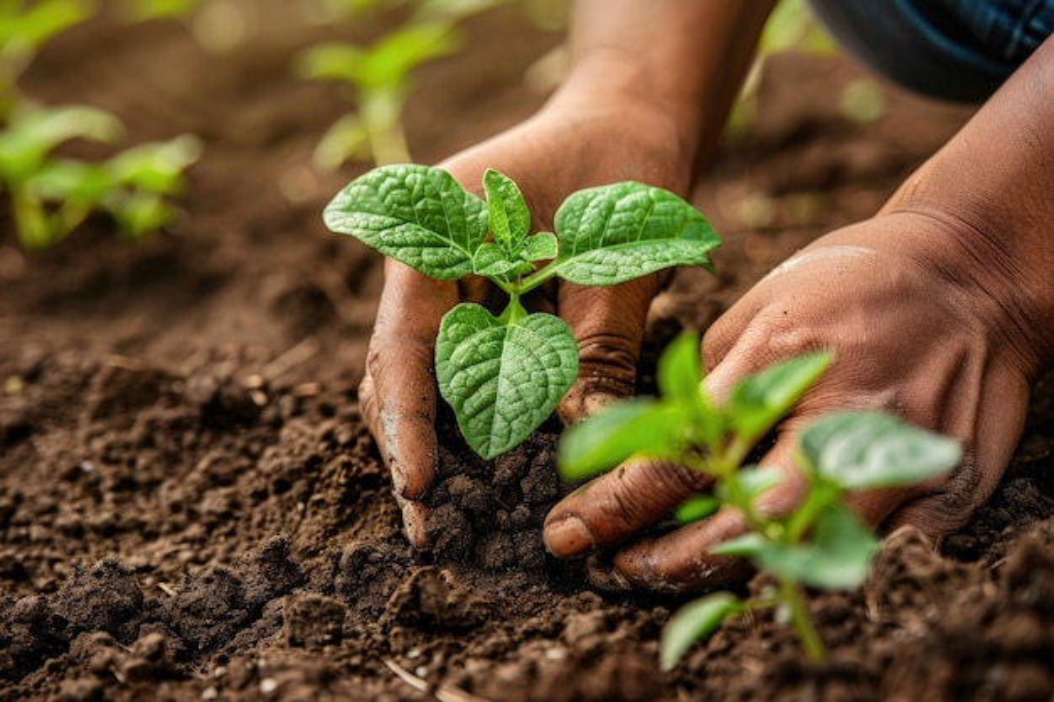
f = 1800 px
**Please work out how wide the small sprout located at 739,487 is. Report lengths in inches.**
4in

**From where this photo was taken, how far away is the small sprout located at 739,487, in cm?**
44cm

